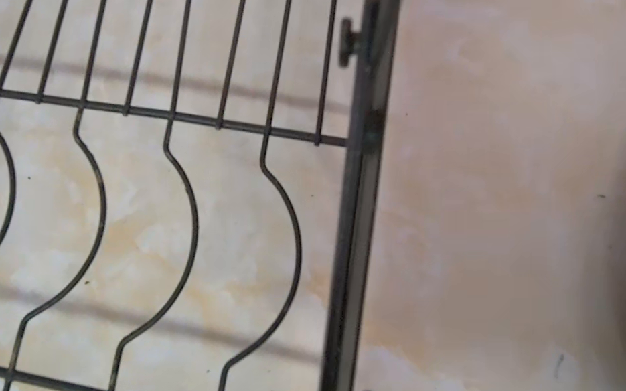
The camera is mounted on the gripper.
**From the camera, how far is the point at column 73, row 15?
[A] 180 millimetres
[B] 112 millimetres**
A

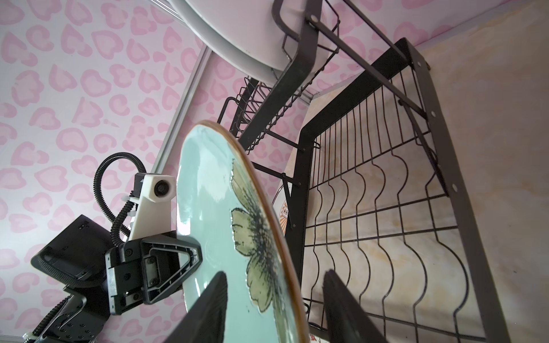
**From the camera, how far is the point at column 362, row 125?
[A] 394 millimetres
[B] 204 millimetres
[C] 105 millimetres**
A

